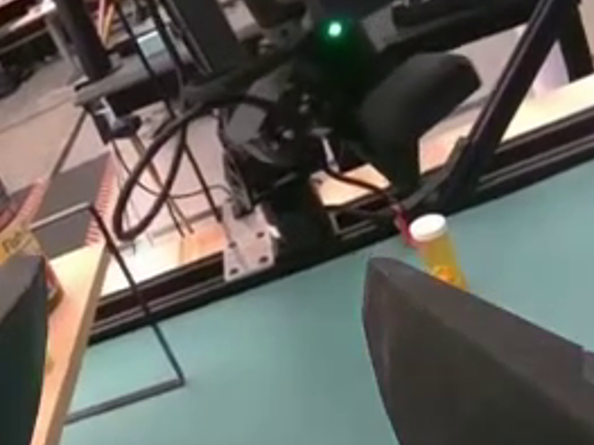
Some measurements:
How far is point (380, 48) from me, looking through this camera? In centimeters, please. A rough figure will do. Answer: 47 centimeters
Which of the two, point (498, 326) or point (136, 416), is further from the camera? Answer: Point (136, 416)
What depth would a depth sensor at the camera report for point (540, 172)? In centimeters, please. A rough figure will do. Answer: 69 centimeters
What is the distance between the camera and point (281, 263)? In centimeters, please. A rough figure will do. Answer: 70 centimeters
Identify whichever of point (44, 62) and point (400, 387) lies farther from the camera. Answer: Point (44, 62)
